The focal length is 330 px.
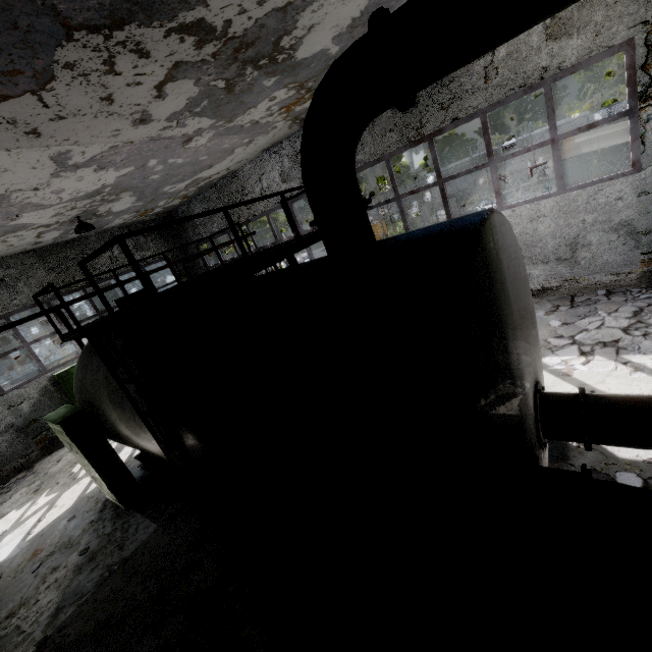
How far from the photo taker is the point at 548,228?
826 cm

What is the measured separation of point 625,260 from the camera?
7.75 meters

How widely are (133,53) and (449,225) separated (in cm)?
457

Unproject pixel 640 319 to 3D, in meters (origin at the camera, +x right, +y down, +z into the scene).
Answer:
(6.36, -0.13, 6.59)

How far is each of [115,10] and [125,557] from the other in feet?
26.4

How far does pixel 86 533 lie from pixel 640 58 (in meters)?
14.7

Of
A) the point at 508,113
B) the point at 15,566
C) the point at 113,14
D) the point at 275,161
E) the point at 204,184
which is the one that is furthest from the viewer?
the point at 508,113

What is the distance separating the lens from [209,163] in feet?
33.9

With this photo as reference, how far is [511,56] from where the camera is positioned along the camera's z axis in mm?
7164

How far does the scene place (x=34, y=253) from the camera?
12.2 metres

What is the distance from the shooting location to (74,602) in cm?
542

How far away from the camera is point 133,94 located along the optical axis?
5043 mm

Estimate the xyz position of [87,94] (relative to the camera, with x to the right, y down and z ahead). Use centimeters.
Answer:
(-337, -327, 460)

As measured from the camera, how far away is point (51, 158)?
236 inches

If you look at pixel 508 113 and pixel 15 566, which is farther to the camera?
pixel 508 113

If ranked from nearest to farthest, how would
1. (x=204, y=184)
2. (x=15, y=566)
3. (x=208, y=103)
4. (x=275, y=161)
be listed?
(x=208, y=103) → (x=15, y=566) → (x=275, y=161) → (x=204, y=184)

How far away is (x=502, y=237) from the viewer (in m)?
3.34

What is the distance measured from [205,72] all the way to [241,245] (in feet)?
11.3

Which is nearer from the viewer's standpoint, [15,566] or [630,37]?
[630,37]

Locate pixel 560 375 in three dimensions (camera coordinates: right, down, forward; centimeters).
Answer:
(437, 92, 607)

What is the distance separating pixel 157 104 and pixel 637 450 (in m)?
8.98

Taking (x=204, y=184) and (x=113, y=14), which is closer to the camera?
(x=113, y=14)

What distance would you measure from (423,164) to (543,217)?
37245 millimetres
